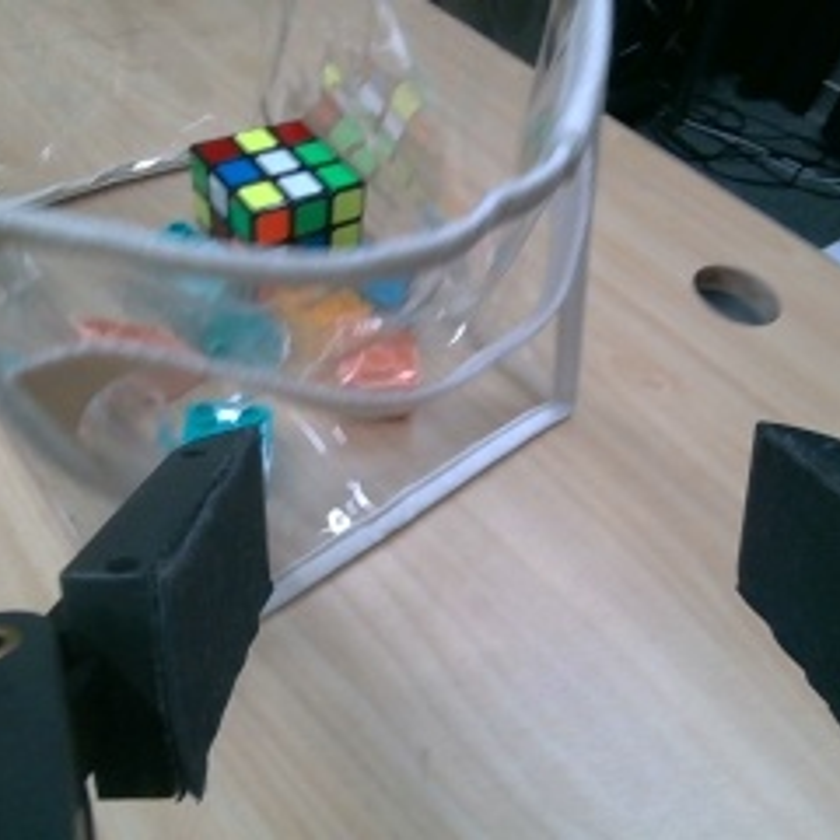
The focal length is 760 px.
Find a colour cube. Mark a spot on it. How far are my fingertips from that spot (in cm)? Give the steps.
Where the fingertips would meet: at (500, 465), depth ≈ 11.2 cm
Colour cube: at (278, 190), depth ≈ 31.3 cm
Forward = object depth − fingertip depth = 31.3 − 11.2 = 20.1 cm
Right of the fingertips ≈ -7.5 cm
Down from the fingertips ≈ -10.1 cm
Distance = √(forward² + right² + down²) = √(20.1² + (-7.5)² + (-10.1)²) = 23.7 cm
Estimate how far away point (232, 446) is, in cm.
9.1
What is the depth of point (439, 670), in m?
0.26
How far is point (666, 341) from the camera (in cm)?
38.4
